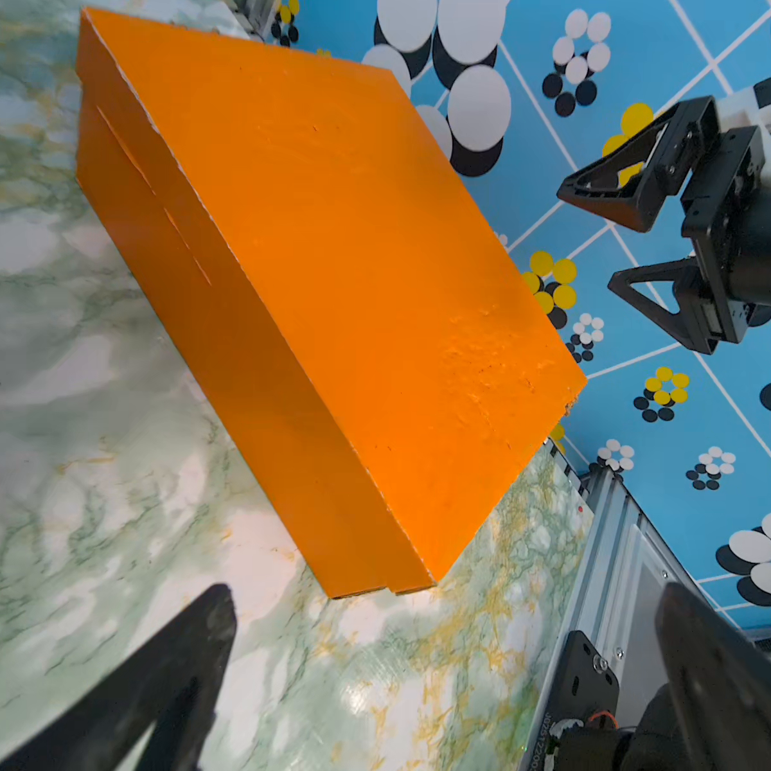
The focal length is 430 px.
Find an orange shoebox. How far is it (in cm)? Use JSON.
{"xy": [367, 341], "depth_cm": 26.2}
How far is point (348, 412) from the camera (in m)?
0.23
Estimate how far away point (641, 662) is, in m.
0.46
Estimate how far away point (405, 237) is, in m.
0.33
